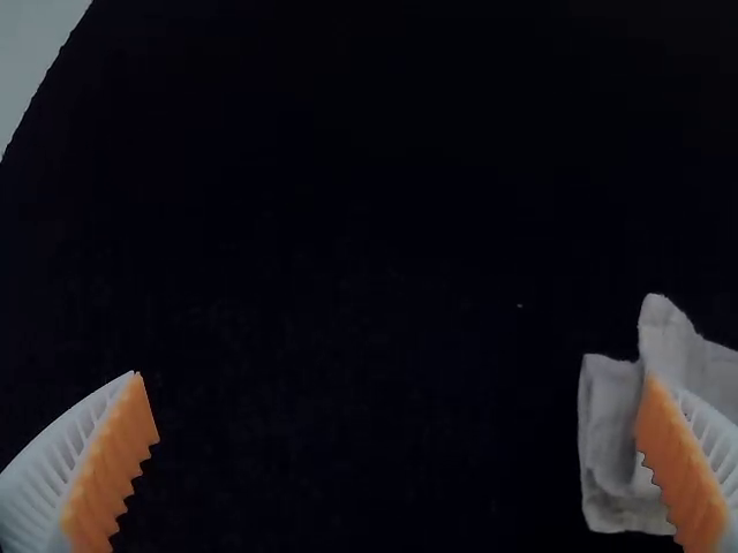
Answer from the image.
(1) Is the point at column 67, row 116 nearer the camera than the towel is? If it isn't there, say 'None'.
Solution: no
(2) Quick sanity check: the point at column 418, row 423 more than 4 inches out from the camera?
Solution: yes
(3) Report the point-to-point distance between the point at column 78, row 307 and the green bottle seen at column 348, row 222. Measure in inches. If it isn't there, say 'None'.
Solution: None
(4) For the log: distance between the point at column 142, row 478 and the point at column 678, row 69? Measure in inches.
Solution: 18.5 inches
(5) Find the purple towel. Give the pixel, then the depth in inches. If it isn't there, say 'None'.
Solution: None
